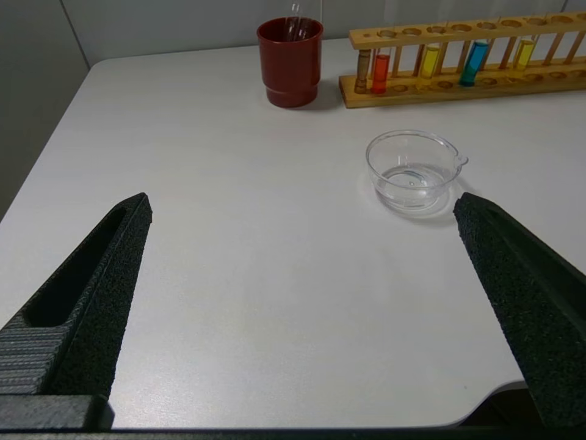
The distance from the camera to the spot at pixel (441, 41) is 454 mm.
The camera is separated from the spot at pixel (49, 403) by 60 mm.
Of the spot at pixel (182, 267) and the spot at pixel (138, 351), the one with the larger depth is the spot at pixel (182, 267).
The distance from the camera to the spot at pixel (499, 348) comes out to 286 mm.
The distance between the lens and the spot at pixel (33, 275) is 345 mm.
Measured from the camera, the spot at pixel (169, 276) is 342 mm away.
